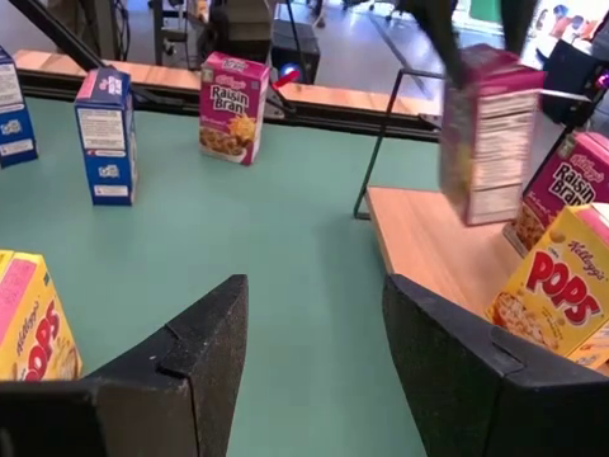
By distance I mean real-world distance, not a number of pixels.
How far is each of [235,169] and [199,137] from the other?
0.063 metres

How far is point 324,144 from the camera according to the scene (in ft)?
2.052

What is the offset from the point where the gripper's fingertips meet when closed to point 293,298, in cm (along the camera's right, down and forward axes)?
(-1.7, 4.9, 28.3)

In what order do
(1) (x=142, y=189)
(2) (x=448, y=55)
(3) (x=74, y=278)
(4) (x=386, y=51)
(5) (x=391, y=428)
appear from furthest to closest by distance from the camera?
(4) (x=386, y=51), (1) (x=142, y=189), (3) (x=74, y=278), (5) (x=391, y=428), (2) (x=448, y=55)

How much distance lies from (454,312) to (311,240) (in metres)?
0.378

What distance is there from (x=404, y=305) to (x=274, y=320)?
0.952ft

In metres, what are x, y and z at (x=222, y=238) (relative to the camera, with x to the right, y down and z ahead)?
(-0.087, 0.010, 0.435)

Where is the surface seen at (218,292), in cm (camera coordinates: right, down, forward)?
(-1.9, 1.4, 9.2)

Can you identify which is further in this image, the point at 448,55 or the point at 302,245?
the point at 302,245

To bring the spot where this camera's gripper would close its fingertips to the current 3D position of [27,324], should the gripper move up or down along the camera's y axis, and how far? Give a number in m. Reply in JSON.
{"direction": "down", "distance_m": 0.033}

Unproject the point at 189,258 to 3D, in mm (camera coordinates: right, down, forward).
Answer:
(-115, 30, 407)

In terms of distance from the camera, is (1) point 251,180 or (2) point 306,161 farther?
(2) point 306,161

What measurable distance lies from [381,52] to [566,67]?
1.418m

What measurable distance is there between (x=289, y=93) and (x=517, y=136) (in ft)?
1.603

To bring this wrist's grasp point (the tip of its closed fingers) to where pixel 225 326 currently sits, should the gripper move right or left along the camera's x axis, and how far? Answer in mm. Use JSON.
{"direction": "left", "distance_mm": 21}

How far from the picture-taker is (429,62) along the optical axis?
3.494 m

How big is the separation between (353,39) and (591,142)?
3779 mm

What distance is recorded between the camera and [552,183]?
0.398 metres

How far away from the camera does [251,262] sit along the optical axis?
0.418 m

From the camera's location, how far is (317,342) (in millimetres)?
362

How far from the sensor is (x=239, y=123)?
506mm

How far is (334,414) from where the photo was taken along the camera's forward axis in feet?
1.038

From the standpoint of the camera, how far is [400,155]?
0.642 meters

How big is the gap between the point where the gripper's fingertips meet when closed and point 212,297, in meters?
0.033

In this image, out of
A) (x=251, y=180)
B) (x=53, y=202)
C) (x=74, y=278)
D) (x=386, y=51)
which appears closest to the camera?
(x=74, y=278)

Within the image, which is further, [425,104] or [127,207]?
[425,104]

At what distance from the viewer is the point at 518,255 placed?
0.431m
